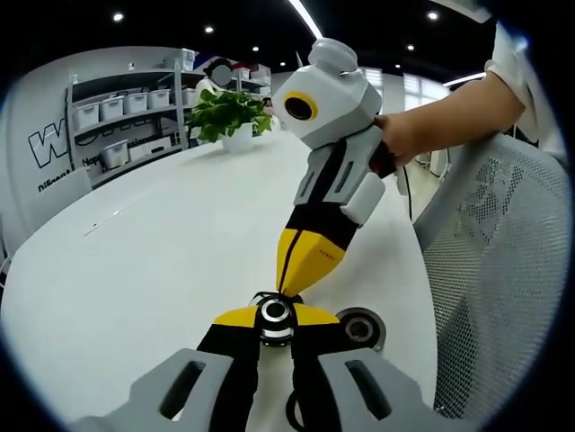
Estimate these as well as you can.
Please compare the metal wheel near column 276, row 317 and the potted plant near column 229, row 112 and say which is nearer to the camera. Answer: the metal wheel
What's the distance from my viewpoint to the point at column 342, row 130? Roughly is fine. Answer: ~0.13 m
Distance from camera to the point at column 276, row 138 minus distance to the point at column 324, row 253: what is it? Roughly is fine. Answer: ~1.06 m
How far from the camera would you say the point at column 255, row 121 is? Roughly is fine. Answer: ~0.70 m
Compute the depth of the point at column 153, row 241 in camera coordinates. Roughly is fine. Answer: ~0.22 m
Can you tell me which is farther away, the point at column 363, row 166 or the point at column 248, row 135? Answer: the point at column 248, row 135
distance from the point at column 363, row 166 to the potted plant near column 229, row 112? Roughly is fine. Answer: ~0.72 m
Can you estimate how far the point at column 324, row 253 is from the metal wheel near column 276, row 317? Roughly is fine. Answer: ~0.06 m
